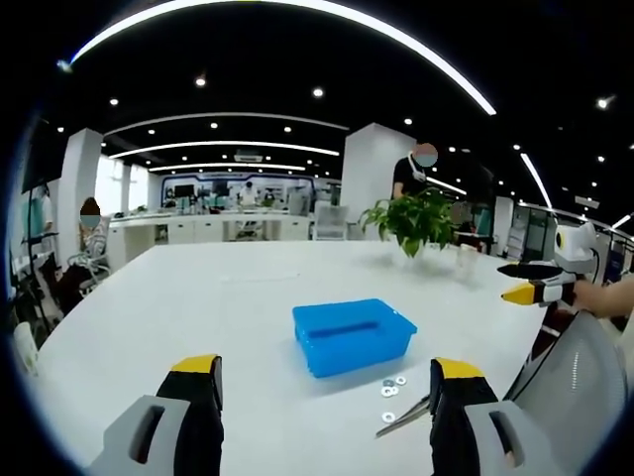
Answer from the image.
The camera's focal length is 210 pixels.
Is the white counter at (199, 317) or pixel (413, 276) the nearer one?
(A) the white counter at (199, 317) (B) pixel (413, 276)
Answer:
(A)
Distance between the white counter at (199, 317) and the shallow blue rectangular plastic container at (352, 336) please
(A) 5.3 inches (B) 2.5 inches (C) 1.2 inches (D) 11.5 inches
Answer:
(D)
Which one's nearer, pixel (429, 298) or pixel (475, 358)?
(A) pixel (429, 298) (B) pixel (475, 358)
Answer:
(B)
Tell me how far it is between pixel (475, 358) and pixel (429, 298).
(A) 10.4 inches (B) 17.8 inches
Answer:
(A)
